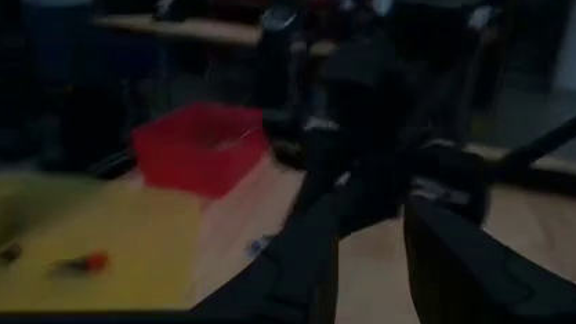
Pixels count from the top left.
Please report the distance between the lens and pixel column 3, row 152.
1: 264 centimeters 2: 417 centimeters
1
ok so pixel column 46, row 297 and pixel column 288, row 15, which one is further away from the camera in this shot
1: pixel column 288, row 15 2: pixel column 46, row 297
1
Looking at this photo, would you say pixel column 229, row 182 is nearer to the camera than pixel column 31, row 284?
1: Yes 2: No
2
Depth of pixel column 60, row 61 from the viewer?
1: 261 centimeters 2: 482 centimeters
1
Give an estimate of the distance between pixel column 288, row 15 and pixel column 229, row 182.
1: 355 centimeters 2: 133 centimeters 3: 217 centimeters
2
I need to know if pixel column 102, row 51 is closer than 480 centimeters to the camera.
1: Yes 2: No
1
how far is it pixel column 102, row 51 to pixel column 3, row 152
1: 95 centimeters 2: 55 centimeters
1
